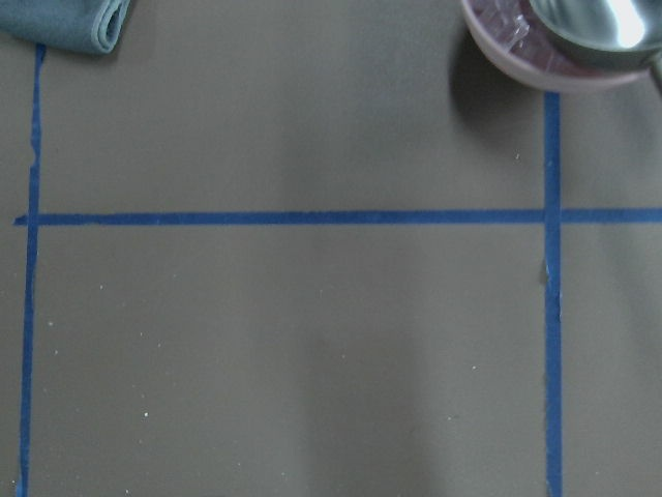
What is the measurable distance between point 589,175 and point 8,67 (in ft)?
1.491

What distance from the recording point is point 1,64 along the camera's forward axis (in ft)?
1.300

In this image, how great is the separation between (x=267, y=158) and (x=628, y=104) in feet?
0.797

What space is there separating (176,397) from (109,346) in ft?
0.219

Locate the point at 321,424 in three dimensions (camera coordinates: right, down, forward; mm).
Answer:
(-8, 123, 333)

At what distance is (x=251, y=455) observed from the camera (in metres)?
0.342

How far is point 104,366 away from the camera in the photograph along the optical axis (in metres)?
0.367

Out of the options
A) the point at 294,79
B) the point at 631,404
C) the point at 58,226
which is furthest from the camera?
the point at 58,226

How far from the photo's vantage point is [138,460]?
358mm

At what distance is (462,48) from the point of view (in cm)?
32.7

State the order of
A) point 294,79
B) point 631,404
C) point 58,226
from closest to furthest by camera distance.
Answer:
point 631,404, point 294,79, point 58,226

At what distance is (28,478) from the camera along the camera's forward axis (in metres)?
0.374

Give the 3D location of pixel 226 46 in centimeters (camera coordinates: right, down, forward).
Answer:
(-8.0, -15.1, 35.9)

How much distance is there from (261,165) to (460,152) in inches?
5.57

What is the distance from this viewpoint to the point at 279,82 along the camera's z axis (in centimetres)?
35.0

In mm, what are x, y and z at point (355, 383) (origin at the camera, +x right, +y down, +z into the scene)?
(16, 94, 330)

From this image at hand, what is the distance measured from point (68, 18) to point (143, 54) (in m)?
0.060

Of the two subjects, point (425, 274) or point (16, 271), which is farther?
point (16, 271)

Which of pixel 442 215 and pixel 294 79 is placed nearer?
pixel 442 215

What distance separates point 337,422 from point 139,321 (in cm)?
16.7

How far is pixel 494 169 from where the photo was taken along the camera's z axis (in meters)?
0.319

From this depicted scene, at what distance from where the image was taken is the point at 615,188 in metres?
0.305

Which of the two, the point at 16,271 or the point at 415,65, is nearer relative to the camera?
the point at 415,65
